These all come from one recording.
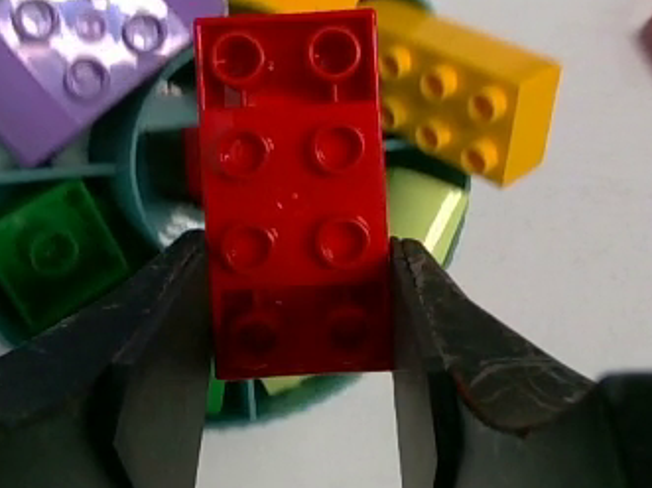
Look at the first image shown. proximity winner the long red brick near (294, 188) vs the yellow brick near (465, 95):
the long red brick
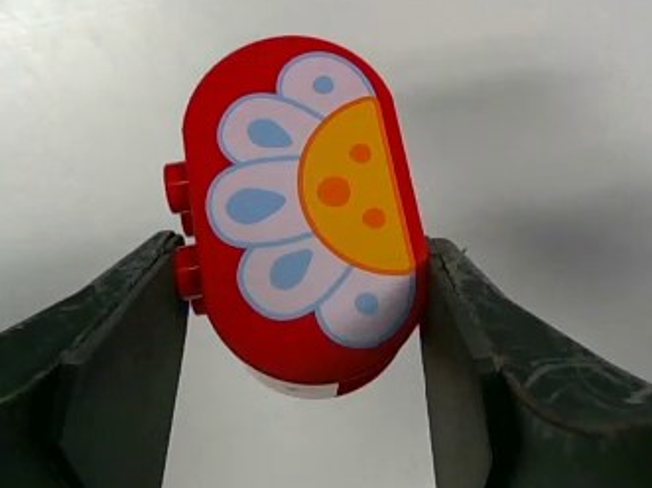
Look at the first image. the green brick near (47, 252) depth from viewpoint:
21.4 centimetres
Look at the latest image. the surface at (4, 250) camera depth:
31.3 centimetres
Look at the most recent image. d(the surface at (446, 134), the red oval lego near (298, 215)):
29.5 centimetres
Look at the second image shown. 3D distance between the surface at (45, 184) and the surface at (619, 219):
34.5 centimetres
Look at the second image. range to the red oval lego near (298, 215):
13.3 centimetres
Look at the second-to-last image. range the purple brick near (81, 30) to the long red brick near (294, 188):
6.7 centimetres
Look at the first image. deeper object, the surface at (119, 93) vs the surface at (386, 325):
the surface at (119, 93)
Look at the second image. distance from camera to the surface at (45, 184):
31.9 centimetres
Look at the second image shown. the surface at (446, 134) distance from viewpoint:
41.5 centimetres
